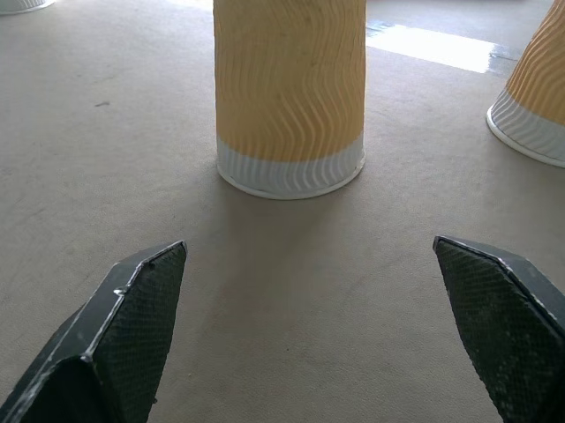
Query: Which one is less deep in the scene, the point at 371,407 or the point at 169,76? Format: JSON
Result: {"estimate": "point at 371,407"}
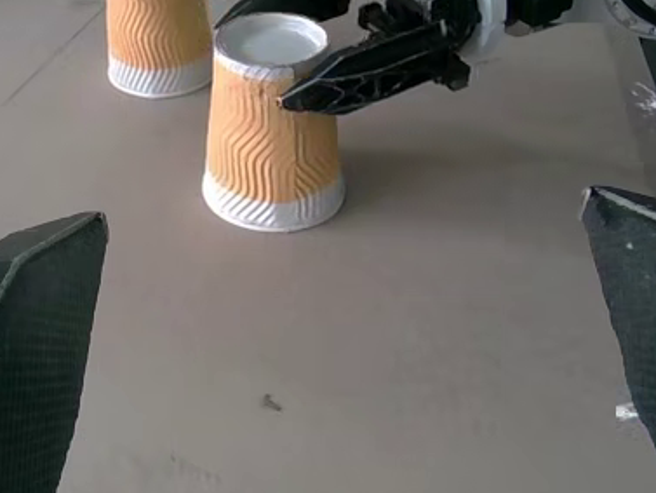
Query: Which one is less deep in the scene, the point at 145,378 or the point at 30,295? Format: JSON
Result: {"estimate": "point at 30,295"}
